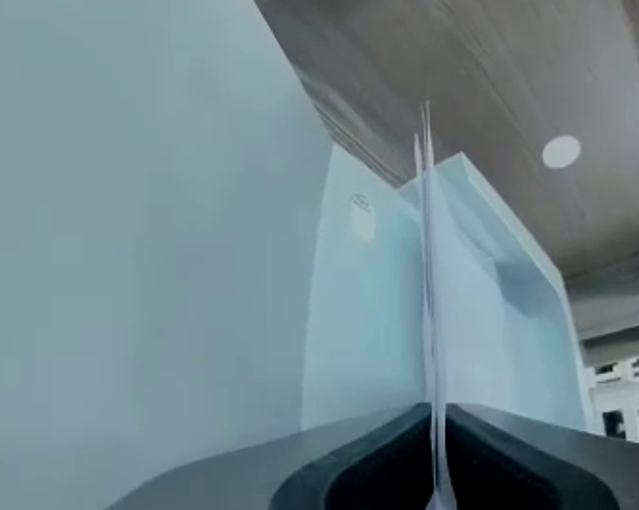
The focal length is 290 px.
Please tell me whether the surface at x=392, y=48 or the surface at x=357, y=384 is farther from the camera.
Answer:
The surface at x=392, y=48.
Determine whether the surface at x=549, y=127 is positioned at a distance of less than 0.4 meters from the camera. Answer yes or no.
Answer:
Yes.
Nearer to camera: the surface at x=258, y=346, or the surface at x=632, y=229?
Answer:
The surface at x=258, y=346.
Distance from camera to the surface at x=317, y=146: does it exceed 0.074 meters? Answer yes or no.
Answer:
Yes.
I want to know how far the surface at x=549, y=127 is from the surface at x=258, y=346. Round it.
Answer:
0.35 meters.
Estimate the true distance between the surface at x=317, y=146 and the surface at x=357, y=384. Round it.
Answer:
0.12 meters.
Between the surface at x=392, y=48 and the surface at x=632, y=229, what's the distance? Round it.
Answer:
0.45 meters.
